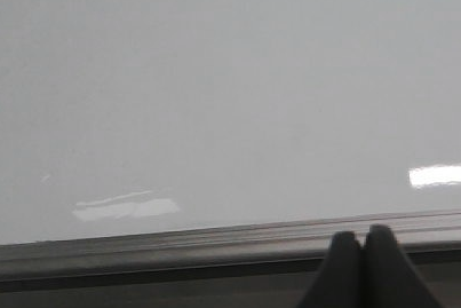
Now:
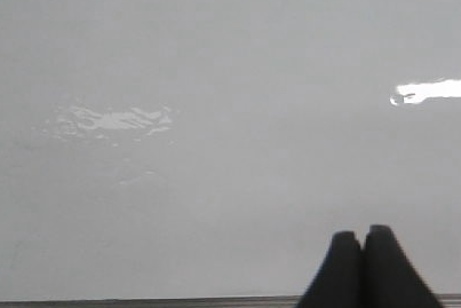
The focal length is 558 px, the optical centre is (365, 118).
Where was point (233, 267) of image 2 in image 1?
[186, 194]
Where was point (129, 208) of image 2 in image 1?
[74, 134]
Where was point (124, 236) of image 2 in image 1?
[65, 166]
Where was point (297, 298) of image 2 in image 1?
[259, 227]
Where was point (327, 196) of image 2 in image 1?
[295, 106]
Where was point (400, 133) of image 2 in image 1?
[377, 32]
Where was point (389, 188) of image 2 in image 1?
[365, 93]
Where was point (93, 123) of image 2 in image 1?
[44, 43]
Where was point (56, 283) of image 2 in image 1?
out of view
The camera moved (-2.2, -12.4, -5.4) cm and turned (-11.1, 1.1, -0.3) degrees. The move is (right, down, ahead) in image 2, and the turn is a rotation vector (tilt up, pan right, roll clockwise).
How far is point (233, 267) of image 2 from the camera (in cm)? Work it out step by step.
Same point in image 1: (186, 194)
Lens distortion: small
Without the rotation = (186, 194) rotated by (11.1, -1.1, 0.3) degrees = (175, 85)
Shift in y = 85 - 267 = -182 px
Pixels from centre = 85 - 118 = -33 px
Depth = (focal length · move down - pixels from centre · move ahead) / shift = (558 · (-12.4) - (-33) · (-5.4)) / (-182) = (-6919.2 - 178.2) / (-182) = -7097.4 / (-182) = 39.0 cm
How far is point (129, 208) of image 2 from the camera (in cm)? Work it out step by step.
Same point in image 1: (74, 134)
Lens distortion: small
Without the rotation = (74, 134) rotated by (11.1, -1.1, 0.3) degrees = (56, 23)
Shift in y = 23 - 208 = -185 px
Pixels from centre = 23 - 118 = -95 px
Depth = (focal length · move down - pixels from centre · move ahead) / shift = (558 · (-12.4) - (-95) · (-5.4)) / (-185) = (-6919.2 - 513) / (-185) = -7432.2 / (-185) = 40.2 cm
